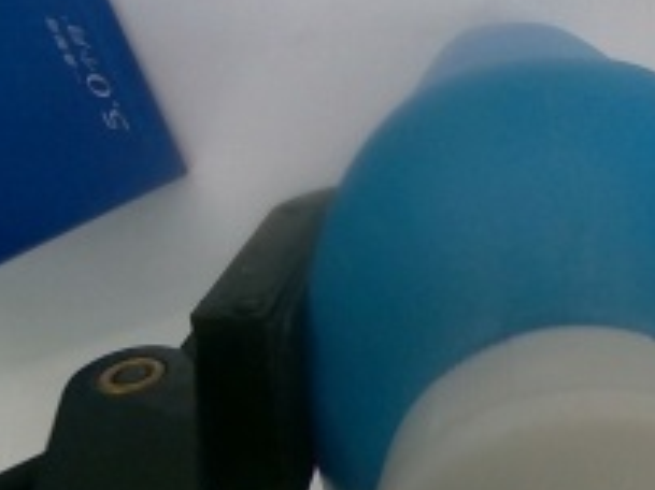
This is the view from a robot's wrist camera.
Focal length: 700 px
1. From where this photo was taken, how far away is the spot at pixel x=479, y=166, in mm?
About 71 millimeters from the camera.
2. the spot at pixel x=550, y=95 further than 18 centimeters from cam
no
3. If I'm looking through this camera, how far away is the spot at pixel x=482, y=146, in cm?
I'd say 7.2 centimeters.
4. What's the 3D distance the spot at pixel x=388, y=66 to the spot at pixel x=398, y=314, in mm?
Around 155 millimeters.
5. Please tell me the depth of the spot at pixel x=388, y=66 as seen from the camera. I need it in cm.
Approximately 21.5 centimeters.
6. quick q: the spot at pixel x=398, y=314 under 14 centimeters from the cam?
yes
